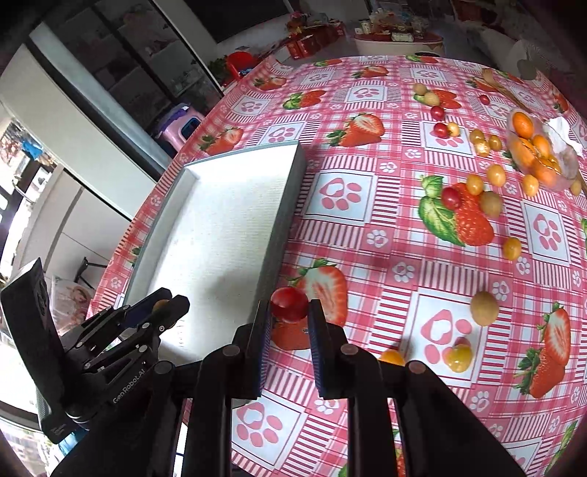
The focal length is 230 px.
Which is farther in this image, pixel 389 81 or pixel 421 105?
pixel 389 81

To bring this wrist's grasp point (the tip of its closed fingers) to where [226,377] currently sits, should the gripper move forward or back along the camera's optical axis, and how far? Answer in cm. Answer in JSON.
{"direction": "back", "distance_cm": 6.6}

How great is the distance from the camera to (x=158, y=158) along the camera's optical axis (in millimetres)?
1098

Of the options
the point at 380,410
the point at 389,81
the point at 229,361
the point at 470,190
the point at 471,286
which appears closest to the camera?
the point at 380,410

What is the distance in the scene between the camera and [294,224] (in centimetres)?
24.0

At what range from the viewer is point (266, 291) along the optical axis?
0.644 feet

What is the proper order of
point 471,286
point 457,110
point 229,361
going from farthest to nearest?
point 457,110
point 471,286
point 229,361

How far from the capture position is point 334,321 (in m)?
0.179

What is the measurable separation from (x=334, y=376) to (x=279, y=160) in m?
0.261

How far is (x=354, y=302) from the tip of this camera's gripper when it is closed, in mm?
75

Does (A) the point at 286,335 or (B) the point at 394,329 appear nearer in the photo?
(B) the point at 394,329

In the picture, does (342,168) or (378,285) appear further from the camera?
(342,168)

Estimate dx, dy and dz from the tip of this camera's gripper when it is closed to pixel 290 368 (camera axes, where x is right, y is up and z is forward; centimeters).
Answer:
(0.1, -6.4, 4.5)

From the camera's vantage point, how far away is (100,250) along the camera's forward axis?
1017 millimetres

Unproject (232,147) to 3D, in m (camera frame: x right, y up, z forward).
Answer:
(-0.102, 0.189, 0.374)

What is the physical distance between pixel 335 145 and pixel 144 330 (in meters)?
0.296

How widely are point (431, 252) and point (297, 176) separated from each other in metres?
0.161

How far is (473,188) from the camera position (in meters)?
0.162

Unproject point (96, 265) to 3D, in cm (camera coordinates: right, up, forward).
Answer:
(-111.4, -8.6, 96.7)

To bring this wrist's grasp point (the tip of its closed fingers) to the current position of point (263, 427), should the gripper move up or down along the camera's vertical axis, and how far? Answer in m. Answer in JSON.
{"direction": "down", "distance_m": 0.119}

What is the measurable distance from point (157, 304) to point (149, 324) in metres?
0.034

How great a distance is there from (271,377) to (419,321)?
13.3cm

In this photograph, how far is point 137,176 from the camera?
1048 mm

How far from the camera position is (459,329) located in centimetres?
13.2

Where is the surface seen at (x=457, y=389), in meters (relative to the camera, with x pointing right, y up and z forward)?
(0.130, -0.107, 0.111)

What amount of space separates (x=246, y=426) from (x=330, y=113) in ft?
1.406

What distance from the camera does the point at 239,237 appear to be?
0.836ft
